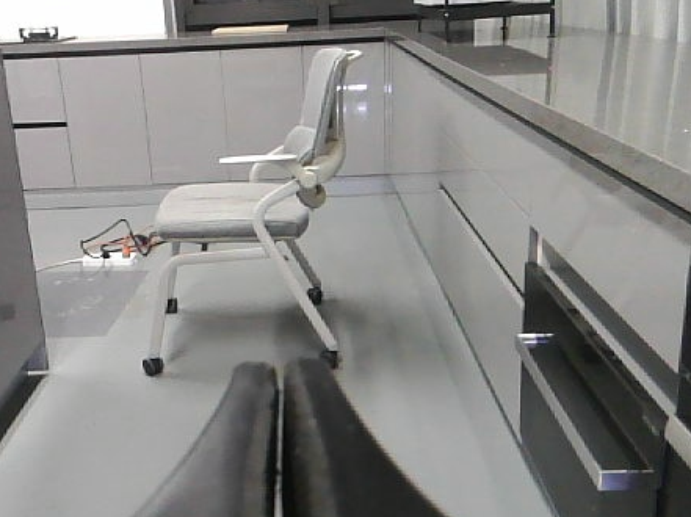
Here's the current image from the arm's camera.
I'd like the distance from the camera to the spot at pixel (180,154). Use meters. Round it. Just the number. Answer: 3.92
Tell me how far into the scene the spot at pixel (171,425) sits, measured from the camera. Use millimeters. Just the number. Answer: 1892
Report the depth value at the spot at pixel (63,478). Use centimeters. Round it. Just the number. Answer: 170
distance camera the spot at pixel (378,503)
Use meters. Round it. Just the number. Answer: 0.08
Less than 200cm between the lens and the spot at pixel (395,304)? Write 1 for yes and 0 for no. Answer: 0
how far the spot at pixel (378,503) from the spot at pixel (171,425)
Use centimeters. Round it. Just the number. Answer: 190
